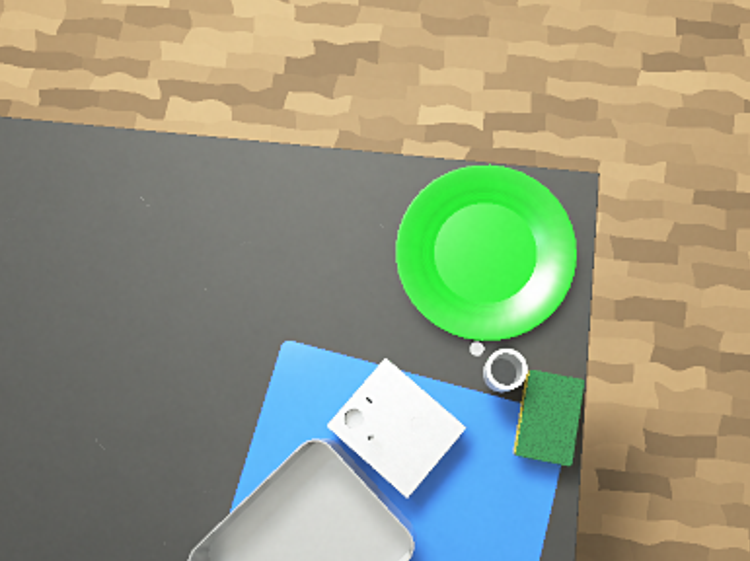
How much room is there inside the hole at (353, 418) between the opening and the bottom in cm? 1.8cm
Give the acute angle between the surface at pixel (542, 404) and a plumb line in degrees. 90°
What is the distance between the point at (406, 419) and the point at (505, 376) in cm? 15.5cm
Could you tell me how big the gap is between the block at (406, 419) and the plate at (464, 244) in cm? 7.9cm
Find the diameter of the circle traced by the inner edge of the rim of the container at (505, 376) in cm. 4.2cm
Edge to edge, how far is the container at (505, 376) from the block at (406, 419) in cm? 6.3cm
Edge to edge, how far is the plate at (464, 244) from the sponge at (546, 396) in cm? 5.1cm
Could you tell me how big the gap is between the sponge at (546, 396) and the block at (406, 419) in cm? 6.9cm
